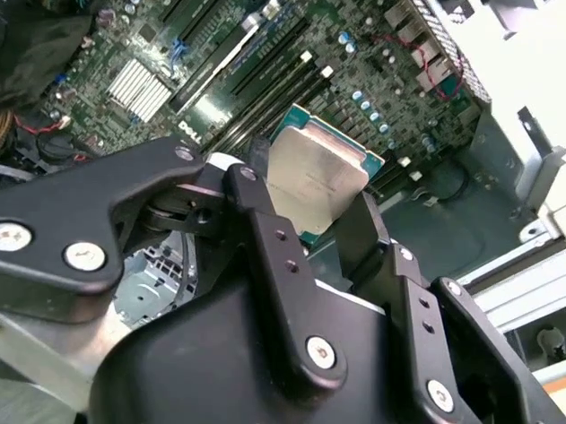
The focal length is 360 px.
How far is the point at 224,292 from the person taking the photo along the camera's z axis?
0.07 metres

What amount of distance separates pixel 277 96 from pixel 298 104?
2.0 cm

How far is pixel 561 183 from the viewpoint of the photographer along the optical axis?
20.1 centimetres

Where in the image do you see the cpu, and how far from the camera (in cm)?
(320,181), 14.5 cm

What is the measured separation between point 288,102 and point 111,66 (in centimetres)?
16.3

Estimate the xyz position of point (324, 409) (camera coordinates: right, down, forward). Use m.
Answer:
(0.007, 0.034, 0.061)

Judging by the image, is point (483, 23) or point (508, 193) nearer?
point (483, 23)

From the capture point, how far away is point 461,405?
0.229 feet

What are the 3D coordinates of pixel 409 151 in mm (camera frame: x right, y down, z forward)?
(123, -58, 346)

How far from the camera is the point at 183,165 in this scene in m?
0.10

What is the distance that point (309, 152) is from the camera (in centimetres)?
13.8

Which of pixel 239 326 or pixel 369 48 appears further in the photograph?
pixel 369 48

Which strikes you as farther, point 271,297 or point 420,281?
point 420,281

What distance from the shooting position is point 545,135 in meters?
0.20

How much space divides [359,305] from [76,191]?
7.0 cm

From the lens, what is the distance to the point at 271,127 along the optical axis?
0.34 metres

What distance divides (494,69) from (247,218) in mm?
151

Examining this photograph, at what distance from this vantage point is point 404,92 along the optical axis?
32.0 cm
